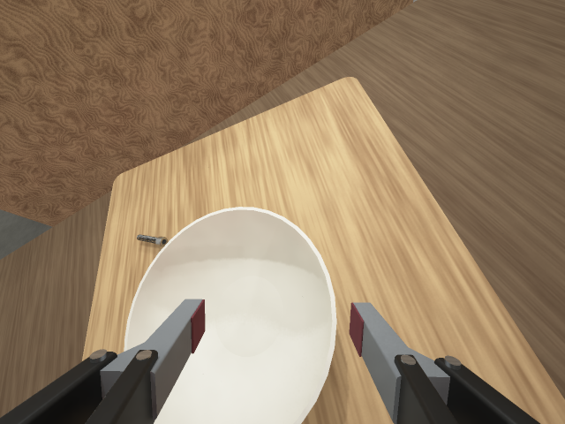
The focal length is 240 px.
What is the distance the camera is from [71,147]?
521mm

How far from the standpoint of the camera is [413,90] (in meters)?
0.293

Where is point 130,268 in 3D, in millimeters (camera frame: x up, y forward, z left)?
(-72, 306, 196)

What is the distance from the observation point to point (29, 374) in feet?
0.926

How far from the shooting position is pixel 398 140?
0.882 feet

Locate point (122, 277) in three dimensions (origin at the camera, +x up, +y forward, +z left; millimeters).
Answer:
(-84, 303, 205)

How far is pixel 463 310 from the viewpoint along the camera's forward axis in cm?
18.6

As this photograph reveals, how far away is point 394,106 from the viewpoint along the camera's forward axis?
11.46 inches

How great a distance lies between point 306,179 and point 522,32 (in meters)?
0.310

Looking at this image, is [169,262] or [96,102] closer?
[169,262]

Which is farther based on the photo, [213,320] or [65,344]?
[65,344]

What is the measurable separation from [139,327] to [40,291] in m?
0.253

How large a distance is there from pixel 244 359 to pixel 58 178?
0.640 m

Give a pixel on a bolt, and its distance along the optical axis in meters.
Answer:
[151, 239], 0.303 meters

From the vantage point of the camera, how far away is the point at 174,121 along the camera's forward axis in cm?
57.4

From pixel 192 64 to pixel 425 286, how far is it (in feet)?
1.872

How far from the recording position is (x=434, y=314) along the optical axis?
0.191 metres

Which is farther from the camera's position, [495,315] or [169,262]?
[169,262]

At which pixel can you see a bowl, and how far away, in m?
[244,318], 0.230 m
